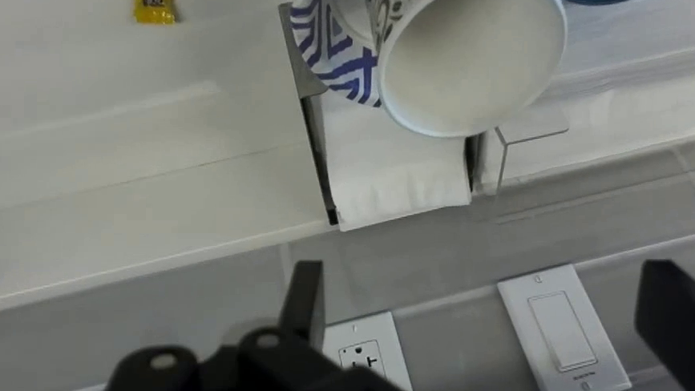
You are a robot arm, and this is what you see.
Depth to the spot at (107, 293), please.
58.8 cm

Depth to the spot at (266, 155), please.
62.8 cm

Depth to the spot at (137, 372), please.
10.5 cm

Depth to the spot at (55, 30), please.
46.6 cm

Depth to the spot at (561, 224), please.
56.6 cm

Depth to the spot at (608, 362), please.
49.1 cm

